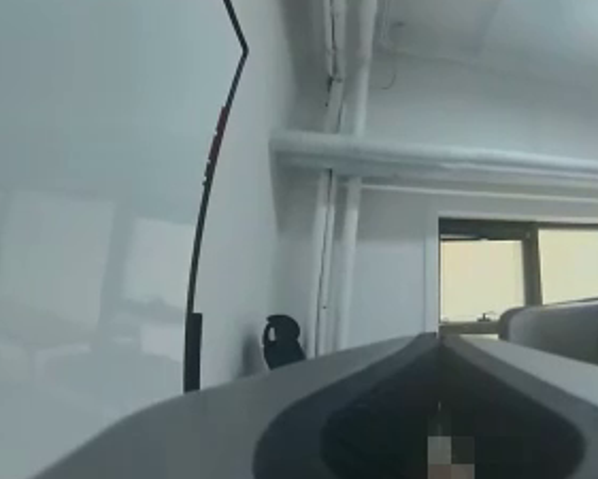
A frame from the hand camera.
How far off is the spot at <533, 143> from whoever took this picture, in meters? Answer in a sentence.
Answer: The depth of the spot at <533, 143> is 1.98 meters.
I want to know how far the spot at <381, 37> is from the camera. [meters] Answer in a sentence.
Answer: The spot at <381, 37> has a depth from the camera of 2.18 meters.
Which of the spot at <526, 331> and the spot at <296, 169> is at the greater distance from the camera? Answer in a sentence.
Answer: For the spot at <526, 331> versus the spot at <296, 169>, the deeper object is the spot at <296, 169>.
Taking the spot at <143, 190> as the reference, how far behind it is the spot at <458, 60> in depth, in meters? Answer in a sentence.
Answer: Along the optical axis, the spot at <458, 60> is offset behind the spot at <143, 190> by 1.71 meters.
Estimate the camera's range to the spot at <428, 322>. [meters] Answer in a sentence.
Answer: Measured from the camera, the spot at <428, 322> is 2.14 meters away.
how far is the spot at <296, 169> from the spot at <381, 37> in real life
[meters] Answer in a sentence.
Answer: The Euclidean distance from the spot at <381, 37> to the spot at <296, 169> measures 1.25 meters.
